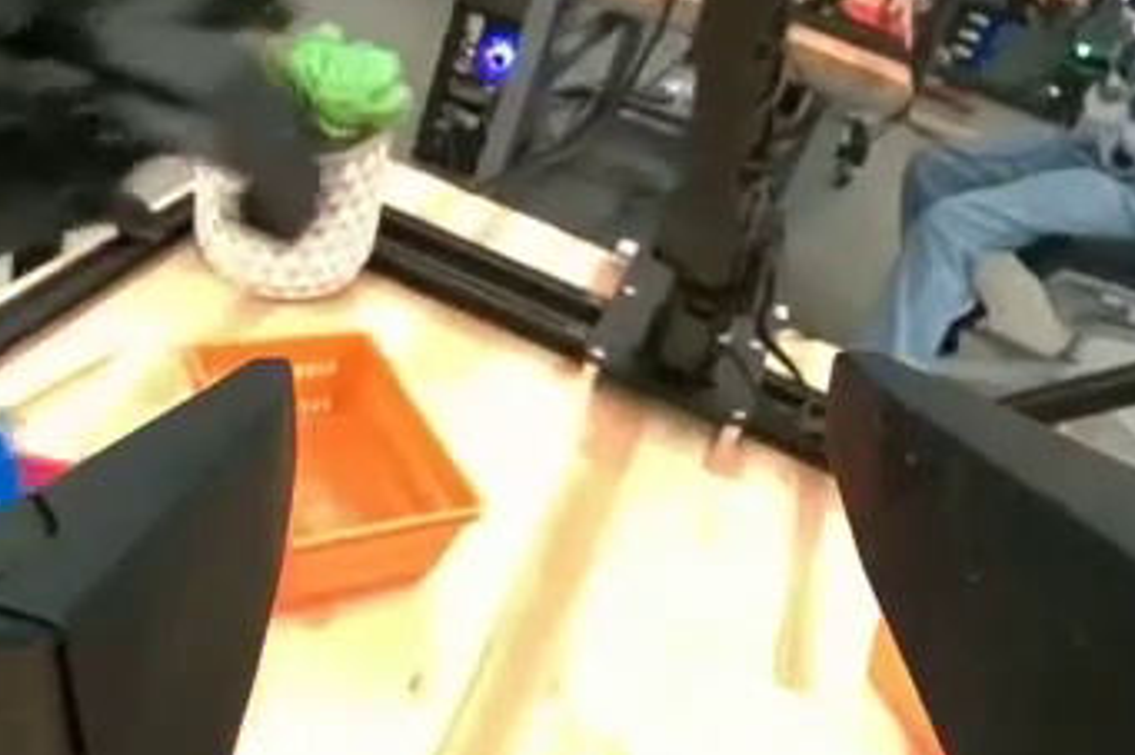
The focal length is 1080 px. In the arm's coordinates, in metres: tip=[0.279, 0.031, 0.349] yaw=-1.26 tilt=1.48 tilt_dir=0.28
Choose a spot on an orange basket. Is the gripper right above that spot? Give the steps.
Orange basket: pixel (361, 540)
Going straight down, the gripper lands: below the image
Error right in the image ~ 0.030 m
Error up in the image ~ 0.307 m
Image right, in the arm's axes = (cos(yaw), sin(yaw)) = (cos(-1.26), sin(-1.26)) = (0.306, -0.952)
Image up, in the arm's axes = (-sin(yaw), cos(yaw)) = (0.952, 0.306)
Move = error right * image right + error up * image up = 0.030 * (0.306, -0.952) + 0.307 * (0.952, 0.306) = (0.301, 0.065) m
New position = tip + move = (0.279, 0.031) + (0.301, 0.065) = (0.580, 0.096) m
Distance to move = sqrt(0.301**2 + 0.065**2) = 0.308 m
Lined up (within 0.02 m)? 0.308 >= 0.02, so no
